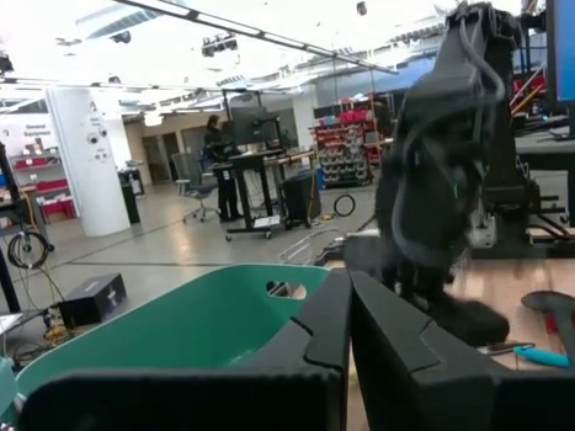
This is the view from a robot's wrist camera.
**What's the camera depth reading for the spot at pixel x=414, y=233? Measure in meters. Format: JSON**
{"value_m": 0.31}

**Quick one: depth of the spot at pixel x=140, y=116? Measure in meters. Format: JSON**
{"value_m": 5.29}

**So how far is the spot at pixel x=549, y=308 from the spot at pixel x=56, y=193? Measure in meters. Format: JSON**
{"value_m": 5.49}

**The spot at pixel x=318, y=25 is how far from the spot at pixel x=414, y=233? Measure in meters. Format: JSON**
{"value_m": 5.13}

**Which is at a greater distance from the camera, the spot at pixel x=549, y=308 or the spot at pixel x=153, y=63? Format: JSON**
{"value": "spot at pixel x=153, y=63"}

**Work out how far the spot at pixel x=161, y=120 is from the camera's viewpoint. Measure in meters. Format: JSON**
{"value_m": 5.37}

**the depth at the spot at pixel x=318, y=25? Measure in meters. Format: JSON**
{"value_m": 4.87}

